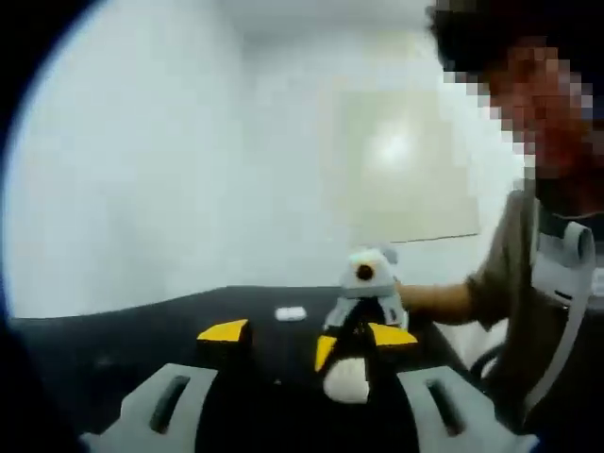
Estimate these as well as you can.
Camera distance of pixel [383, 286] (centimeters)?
24.8 cm
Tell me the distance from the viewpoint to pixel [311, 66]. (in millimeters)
775 mm
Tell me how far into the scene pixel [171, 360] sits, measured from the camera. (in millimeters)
175 mm
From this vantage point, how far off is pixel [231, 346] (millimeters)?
72 mm
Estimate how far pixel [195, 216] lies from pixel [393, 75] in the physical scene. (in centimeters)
108.3 cm
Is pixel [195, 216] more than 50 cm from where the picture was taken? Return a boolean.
true
